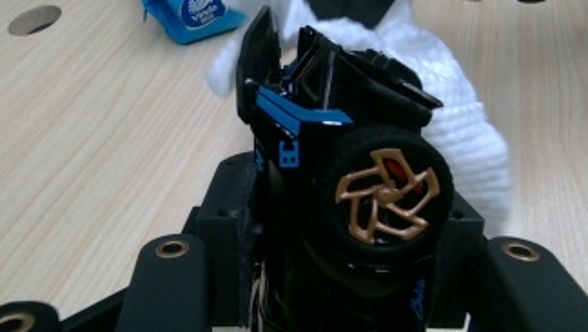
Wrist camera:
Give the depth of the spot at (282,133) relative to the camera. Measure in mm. 75 millimetres
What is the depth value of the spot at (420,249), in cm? 7.3 centimetres
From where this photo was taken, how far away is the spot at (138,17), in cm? 34.1 centimetres
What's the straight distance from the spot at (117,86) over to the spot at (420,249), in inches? 10.8 inches
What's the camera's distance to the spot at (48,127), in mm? 269 millimetres
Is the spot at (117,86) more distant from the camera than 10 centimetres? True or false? True
